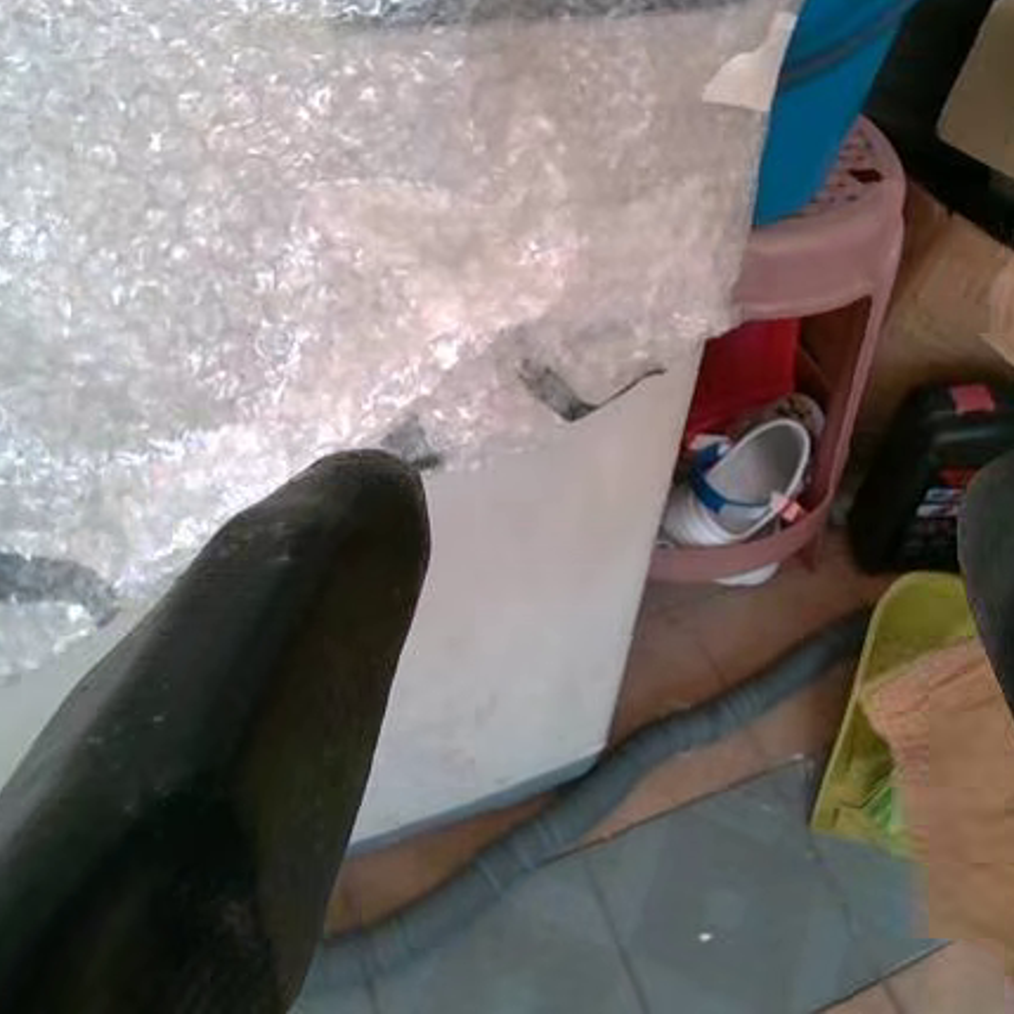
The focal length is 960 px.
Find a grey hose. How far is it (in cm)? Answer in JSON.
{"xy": [407, 932], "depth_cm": 80.5}
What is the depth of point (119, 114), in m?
0.277
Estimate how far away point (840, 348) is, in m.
0.898
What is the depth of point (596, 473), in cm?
53.3
